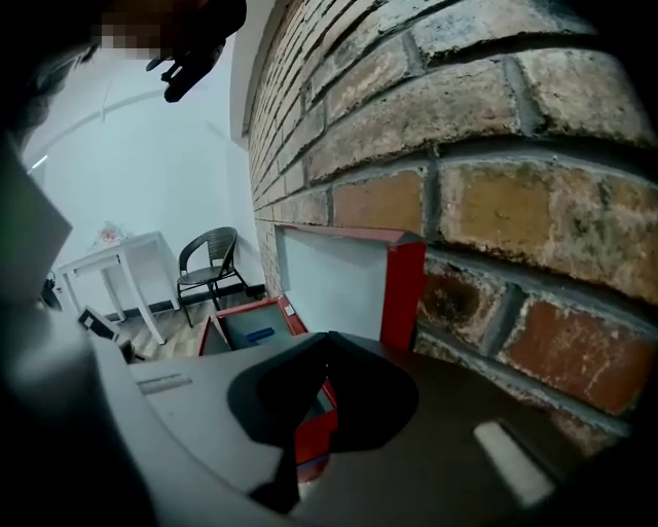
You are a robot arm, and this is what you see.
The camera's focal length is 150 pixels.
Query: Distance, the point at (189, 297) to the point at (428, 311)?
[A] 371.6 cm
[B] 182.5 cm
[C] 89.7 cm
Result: B
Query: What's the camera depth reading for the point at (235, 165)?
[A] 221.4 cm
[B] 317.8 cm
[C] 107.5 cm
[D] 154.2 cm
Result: C
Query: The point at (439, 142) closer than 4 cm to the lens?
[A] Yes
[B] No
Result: B
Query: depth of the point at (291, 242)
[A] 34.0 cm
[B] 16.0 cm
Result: A
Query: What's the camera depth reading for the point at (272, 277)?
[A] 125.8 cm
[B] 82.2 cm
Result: B
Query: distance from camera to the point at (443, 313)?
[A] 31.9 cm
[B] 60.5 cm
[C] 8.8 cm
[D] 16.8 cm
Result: C
